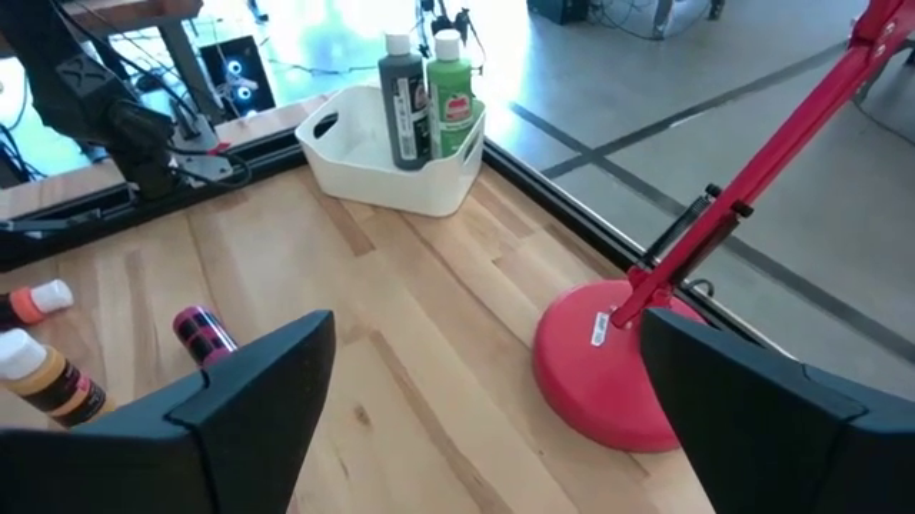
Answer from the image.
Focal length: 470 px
### In image coordinates where y increases downward, which object has the smaller y value: the white cap at (23, 354) or the grey-blue bottle at (402, 73)? Format: JSON
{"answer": "the grey-blue bottle"}

### Suppose you trimmed away the right half of the picture. Would most of the white cap at (23, 354) remain? Format: JSON
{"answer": "yes"}

### If you slide a sheet of paper up over the printed photo from its bottom edge, which of the grey-blue bottle at (402, 73) or the white cap at (23, 354) gets hidden first? Format: JSON
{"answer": "the white cap"}

### To push the white cap at (23, 354) away from the gripper, which side of it should your hand go on, left or right, as seen from the camera? Format: JSON
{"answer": "right"}

